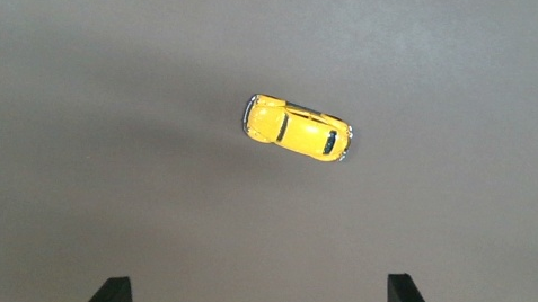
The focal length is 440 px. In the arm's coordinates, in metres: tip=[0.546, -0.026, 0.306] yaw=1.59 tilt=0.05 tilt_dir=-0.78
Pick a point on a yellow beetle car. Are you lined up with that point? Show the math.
Yellow beetle car: pixel (293, 126)
Spot straight below the gripper: (286, 142)
Error right in the picture: about 0.008 m
Error up in the picture: about 0.016 m
Picture right, in the arm's axes = (cos(yaw), sin(yaw)) = (cos(1.59), sin(1.59)) = (-0.019, 1.000)
Picture up, in the arm's axes = (-sin(yaw), cos(yaw)) = (-1.000, -0.019)
Move = error right * picture right + error up * picture up = 0.008 * (-0.019, 1.000) + 0.016 * (-1.000, -0.019) = (-0.016, 0.008) m
New position = tip + move = (0.546, -0.026) + (-0.016, 0.008) = (0.530, -0.018) m
Distance to move = sqrt((-0.016)^2 + 0.008^2) = 0.018 m
Lined up (within 0.02 m)? 0.018 < 0.02, so yes
